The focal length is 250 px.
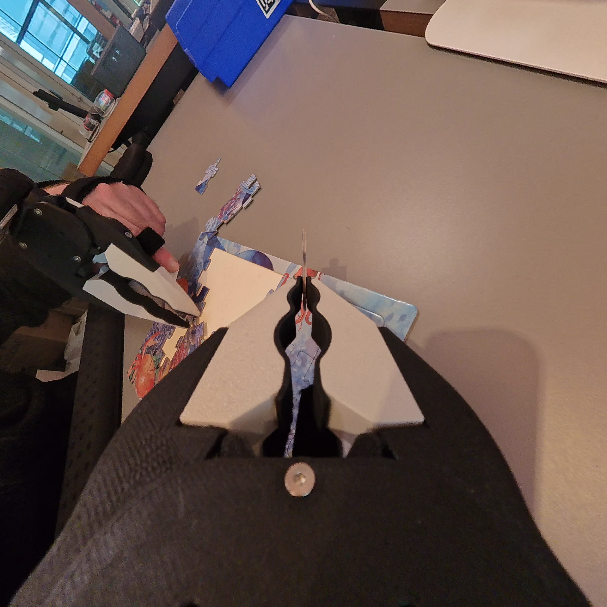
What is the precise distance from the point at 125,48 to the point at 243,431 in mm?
887

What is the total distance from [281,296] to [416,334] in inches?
3.41

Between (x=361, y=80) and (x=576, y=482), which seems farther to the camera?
(x=361, y=80)

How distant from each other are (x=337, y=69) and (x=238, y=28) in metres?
0.267

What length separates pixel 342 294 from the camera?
0.610 ft

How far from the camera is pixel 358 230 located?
197mm

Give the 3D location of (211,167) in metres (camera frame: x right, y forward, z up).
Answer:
(-0.144, 0.400, 0.213)

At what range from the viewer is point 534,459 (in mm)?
106

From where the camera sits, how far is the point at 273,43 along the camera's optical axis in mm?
415

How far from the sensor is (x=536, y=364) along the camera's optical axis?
11.5 centimetres

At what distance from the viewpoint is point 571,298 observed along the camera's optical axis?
0.116 m

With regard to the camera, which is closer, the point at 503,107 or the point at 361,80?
the point at 503,107

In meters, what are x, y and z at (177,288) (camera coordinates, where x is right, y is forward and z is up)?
(-0.128, 0.259, 0.015)

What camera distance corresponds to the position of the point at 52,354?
2.451 m

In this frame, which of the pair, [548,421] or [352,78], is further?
[352,78]

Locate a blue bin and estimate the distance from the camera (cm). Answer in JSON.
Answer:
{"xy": [223, 36], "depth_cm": 41.1}

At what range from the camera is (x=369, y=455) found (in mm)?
56

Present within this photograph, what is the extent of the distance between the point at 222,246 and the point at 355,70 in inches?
9.22
